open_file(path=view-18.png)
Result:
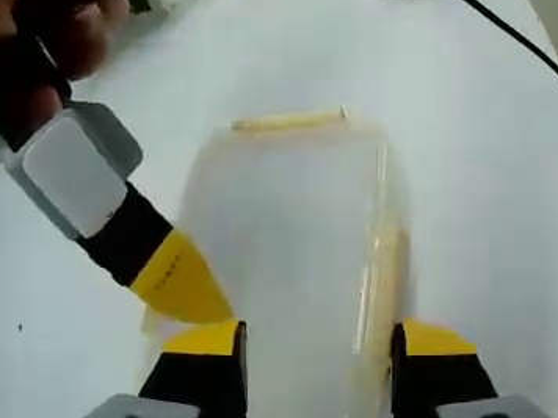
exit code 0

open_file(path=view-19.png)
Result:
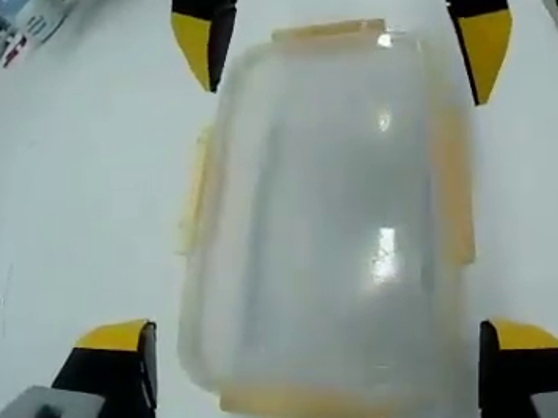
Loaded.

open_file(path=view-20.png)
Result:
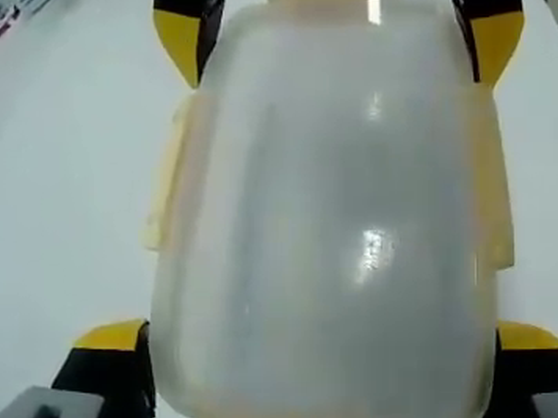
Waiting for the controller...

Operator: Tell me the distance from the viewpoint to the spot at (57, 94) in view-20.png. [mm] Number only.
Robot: 299
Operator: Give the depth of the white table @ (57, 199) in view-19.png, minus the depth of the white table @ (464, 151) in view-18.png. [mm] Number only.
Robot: 104
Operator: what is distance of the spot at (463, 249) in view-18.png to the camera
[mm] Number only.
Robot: 175
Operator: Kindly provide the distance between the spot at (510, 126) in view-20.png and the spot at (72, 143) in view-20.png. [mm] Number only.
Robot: 341
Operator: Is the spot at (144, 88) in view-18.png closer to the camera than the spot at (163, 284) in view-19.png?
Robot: No
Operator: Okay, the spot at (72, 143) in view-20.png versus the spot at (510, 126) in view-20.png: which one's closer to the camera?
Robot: spot at (510, 126) in view-20.png
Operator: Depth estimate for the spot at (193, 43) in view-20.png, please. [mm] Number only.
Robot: 115
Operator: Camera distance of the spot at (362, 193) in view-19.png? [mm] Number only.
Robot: 196
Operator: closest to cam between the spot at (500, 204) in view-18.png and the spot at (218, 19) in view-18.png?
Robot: spot at (500, 204) in view-18.png
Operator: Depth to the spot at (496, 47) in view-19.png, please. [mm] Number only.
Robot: 93
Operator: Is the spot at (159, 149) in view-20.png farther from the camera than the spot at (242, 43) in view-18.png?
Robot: No
